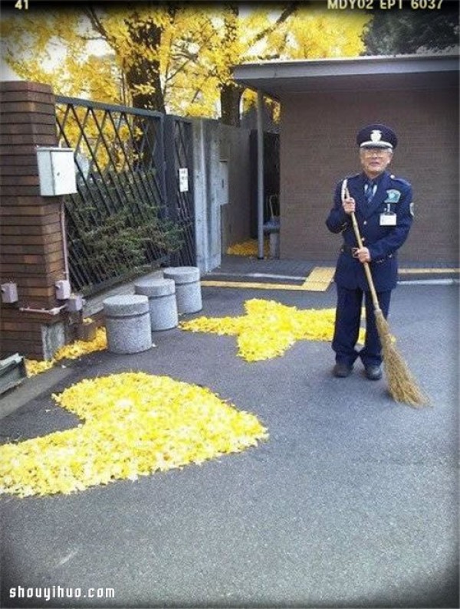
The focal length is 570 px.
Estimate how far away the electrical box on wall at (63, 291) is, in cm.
488.7
